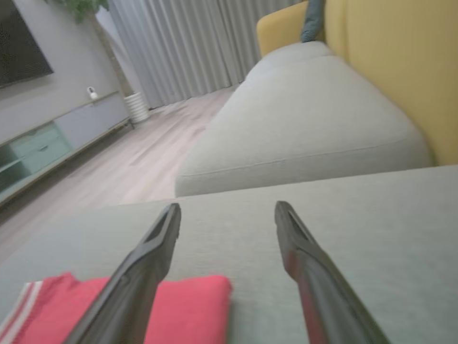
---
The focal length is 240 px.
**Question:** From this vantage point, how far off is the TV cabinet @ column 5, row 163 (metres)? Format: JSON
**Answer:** {"result_m": 1.766}

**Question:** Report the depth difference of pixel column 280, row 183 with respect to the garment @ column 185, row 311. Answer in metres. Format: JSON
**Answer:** {"result_m": 0.317}

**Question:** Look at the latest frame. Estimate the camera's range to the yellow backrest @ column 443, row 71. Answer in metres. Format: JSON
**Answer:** {"result_m": 0.402}

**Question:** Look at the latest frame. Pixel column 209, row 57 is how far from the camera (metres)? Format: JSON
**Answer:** {"result_m": 3.513}

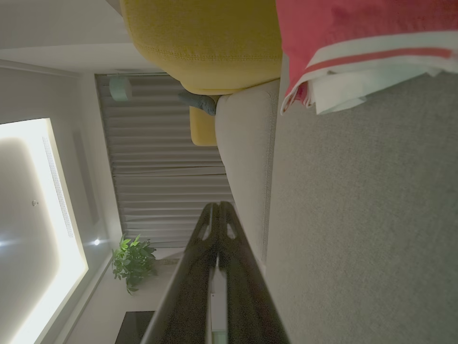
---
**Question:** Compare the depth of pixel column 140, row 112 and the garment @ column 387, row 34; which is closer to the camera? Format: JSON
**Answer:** {"result": "garment @ column 387, row 34"}

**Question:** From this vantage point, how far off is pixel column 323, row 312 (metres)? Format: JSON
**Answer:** {"result_m": 0.224}

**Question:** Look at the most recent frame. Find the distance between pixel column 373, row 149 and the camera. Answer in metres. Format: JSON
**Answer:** {"result_m": 0.165}

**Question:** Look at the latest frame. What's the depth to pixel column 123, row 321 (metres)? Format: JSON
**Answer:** {"result_m": 2.731}

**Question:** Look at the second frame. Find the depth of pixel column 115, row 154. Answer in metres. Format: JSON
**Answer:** {"result_m": 3.786}

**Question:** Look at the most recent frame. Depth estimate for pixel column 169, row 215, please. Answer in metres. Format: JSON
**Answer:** {"result_m": 4.151}

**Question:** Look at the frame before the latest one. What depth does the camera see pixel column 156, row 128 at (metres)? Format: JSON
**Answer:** {"result_m": 2.732}

